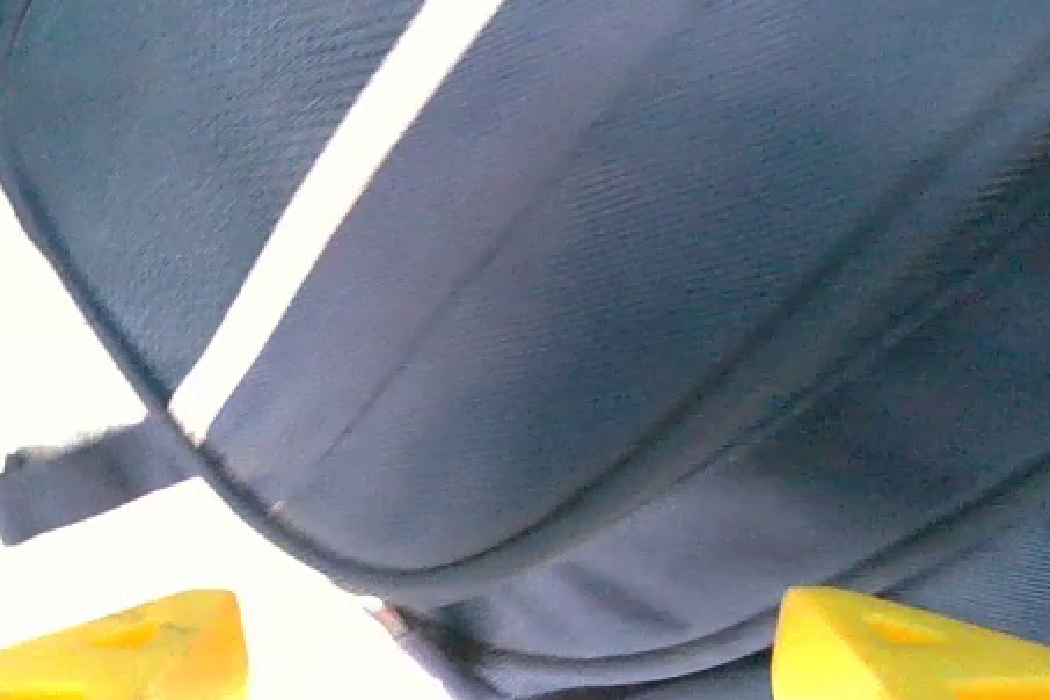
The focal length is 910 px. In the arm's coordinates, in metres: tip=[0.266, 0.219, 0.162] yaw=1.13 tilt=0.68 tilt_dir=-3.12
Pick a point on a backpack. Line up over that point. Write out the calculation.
Backpack: pixel (677, 149)
Spot straight below the gripper: (708, 504)
Gap right in the picture ≈ 0.017 m (measured in the arm's xy plane; from this camera angle, the point appears left of the landing spot)
Gap up in the picture ≈ 0.053 m
Picture right, in the arm's axes = (cos(yaw), sin(yaw)) = (cos(1.13), sin(1.13)) = (0.427, 0.904)
Picture up, in the arm's axes = (-sin(yaw), cos(yaw)) = (-0.904, 0.427)
Move = gap right × picture right + gap up × picture up = 0.017 × (0.427, 0.904) + 0.053 × (-0.904, 0.427) = (-0.041, 0.038) m
Goal = tip + move = (0.266, 0.219) + (-0.041, 0.038) = (0.225, 0.257) m
Length of the move = √((-0.041)² + 0.038²) = 0.056 m
Lined up already (within 0.02 m)? 0.056 ≥ 0.02, so no
